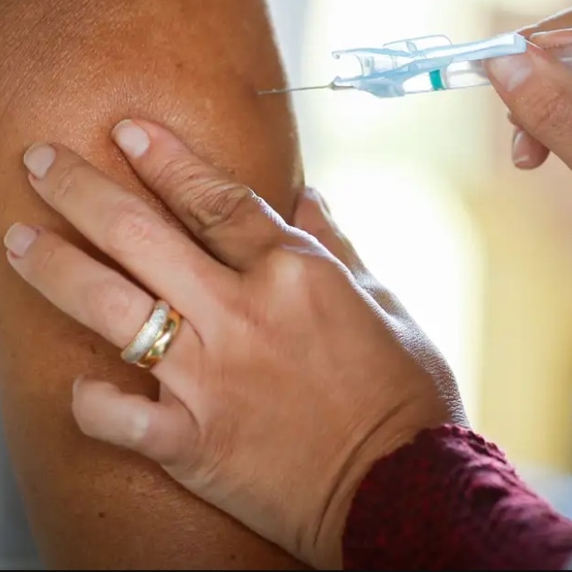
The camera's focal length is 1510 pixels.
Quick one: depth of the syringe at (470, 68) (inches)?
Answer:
17.8 inches
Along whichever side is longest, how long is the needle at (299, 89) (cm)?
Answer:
2.6 centimeters
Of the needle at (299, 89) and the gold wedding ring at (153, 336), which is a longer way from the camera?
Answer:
the needle
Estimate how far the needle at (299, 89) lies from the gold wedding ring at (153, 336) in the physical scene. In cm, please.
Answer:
10.9 centimeters
